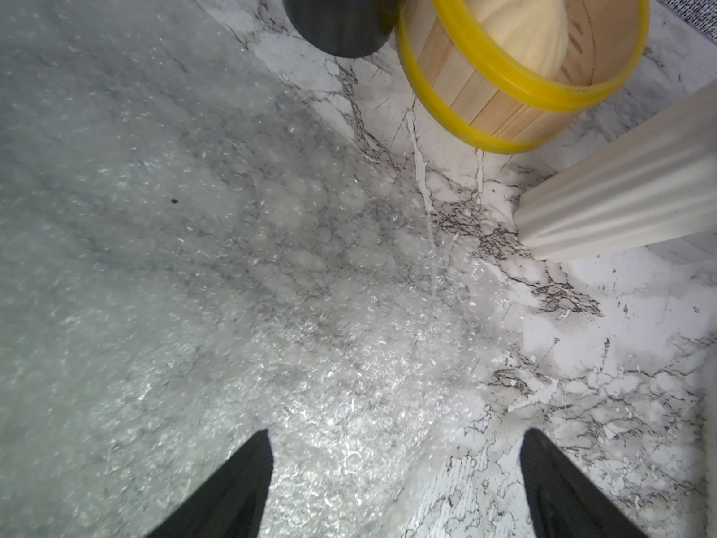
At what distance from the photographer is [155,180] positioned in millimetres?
181

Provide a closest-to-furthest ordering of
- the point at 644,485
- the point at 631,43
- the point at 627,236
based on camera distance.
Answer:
the point at 627,236, the point at 631,43, the point at 644,485

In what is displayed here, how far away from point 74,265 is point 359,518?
0.667 feet

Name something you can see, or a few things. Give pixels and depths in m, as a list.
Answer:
- flat bubble wrap sheet (184, 280): 0.178 m

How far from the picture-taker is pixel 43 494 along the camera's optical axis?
158mm

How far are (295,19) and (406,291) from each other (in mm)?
178

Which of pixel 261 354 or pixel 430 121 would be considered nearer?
pixel 261 354

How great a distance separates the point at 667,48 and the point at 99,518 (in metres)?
0.539

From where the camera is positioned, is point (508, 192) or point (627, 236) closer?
point (627, 236)

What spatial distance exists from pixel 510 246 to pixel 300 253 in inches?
5.95

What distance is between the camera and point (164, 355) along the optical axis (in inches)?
6.78

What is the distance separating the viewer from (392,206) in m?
0.202

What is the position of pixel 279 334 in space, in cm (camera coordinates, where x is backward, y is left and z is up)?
(-18.2, 4.5, -3.6)

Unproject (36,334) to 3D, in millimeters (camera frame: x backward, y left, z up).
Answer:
(-165, 158, -30)

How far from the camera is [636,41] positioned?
6.88 inches

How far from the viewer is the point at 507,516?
191 millimetres

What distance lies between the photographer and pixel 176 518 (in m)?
0.065

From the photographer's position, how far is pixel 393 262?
0.198m
